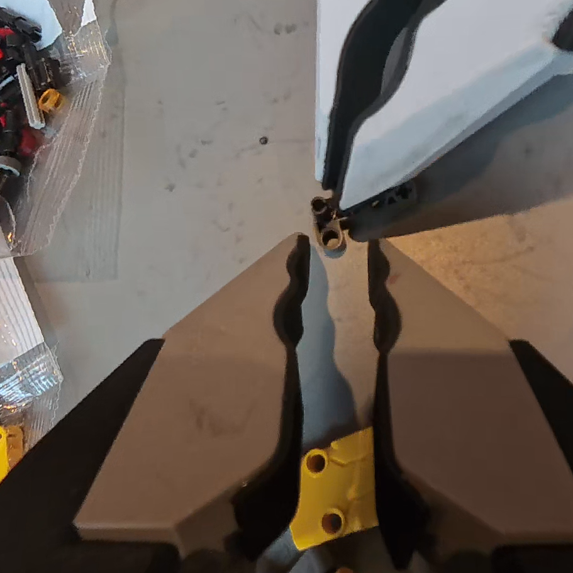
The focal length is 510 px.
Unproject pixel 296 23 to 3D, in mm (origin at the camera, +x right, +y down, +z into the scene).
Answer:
(4, -86, 166)

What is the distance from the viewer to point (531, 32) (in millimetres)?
82

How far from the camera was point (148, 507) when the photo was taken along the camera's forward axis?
0.224 feet

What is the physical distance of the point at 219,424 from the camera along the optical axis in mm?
79

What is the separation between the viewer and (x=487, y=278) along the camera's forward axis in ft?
0.47

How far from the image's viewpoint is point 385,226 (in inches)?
6.02

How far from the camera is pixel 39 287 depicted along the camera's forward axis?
0.594ft

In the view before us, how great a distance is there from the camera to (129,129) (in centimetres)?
17.8

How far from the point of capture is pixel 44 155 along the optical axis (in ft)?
0.60

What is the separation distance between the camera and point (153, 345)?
0.319 feet
